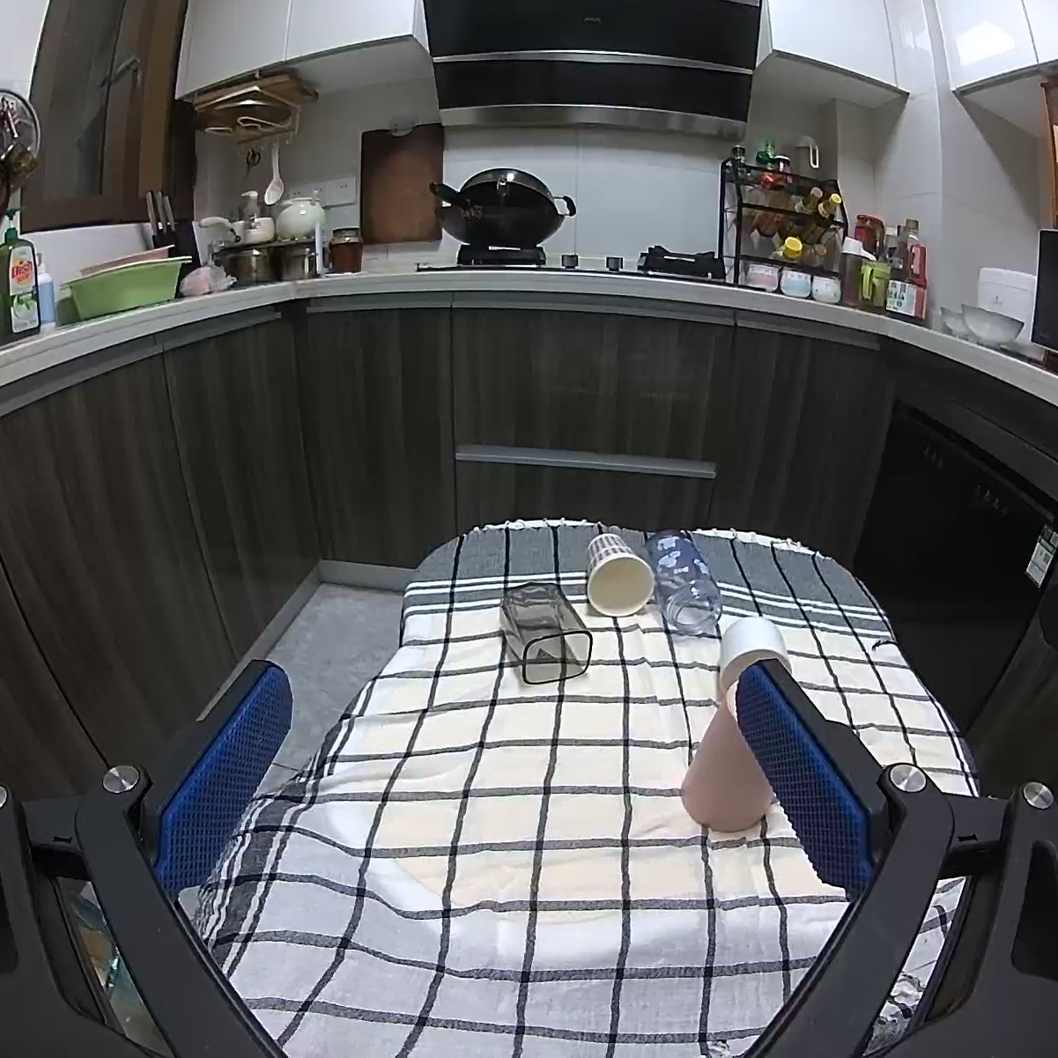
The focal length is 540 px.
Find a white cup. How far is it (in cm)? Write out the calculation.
Position in the image: (619, 579)
Opposite edges: (588, 574), (653, 574)
Span in the image = 653 - 588 = 65 px
Real span ≈ 7.2 cm
Distance from the camera = focal length · real span / span in the image = 540 · 7.2 / 65 = 59.8 cm
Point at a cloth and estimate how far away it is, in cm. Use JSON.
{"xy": [487, 869], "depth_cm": 31.2}
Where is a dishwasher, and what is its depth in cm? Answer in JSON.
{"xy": [972, 511], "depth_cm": 69.7}
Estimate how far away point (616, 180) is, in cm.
138.0
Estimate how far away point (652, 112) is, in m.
1.177
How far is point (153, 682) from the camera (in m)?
0.744
